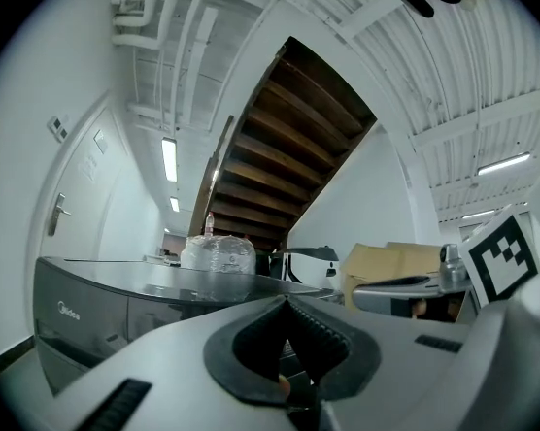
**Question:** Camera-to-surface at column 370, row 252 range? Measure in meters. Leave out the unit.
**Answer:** 0.72

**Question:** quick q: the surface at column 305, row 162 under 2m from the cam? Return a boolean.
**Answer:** True

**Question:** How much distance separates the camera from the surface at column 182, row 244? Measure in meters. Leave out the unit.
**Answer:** 4.48

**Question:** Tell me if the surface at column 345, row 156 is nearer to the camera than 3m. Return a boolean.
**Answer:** True

